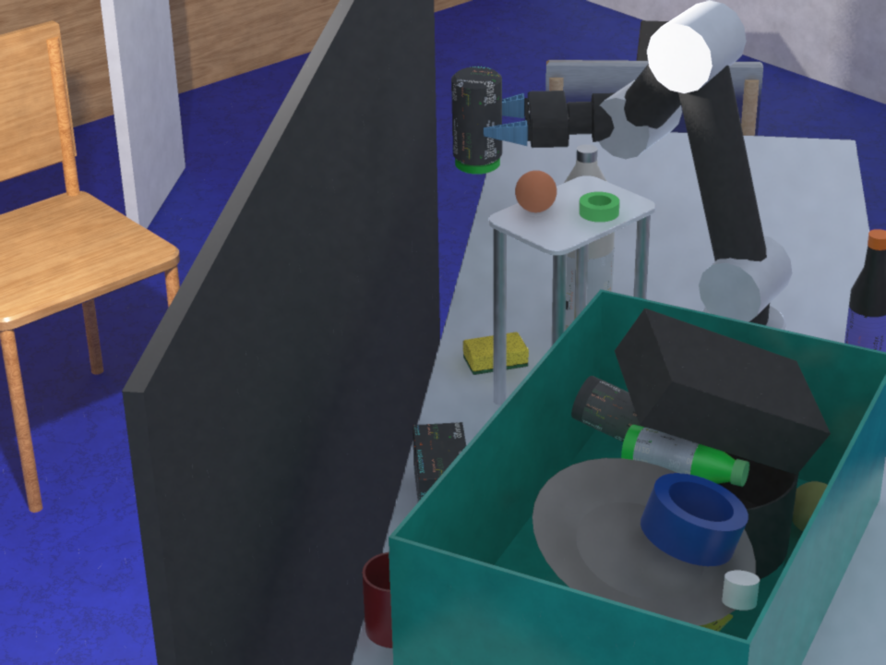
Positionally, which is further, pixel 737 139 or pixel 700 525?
pixel 737 139

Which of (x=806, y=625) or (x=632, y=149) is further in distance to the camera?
(x=632, y=149)

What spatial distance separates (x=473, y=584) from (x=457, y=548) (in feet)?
0.666

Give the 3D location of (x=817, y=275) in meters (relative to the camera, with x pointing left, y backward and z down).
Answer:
(-0.603, -2.782, -0.091)

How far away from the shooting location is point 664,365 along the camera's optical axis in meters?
1.983

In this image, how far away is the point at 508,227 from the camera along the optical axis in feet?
7.537

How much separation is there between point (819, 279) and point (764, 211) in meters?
0.251

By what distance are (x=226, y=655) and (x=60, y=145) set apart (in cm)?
204.5

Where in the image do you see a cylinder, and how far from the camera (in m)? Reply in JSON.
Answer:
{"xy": [740, 590], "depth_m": 1.843}

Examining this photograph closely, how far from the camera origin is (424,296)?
3316 millimetres

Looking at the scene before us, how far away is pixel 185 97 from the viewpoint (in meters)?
5.441

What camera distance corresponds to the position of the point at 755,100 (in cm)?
337.1

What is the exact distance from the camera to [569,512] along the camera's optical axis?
1.947 m

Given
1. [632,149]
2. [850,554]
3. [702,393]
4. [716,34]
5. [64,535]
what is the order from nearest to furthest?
[702,393] < [850,554] < [716,34] < [632,149] < [64,535]

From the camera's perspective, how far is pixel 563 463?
230.6 cm

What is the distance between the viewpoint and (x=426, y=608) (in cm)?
186.7

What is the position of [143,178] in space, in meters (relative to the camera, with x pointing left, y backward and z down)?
(0.797, -4.597, -0.409)

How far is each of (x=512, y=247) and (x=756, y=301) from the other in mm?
518
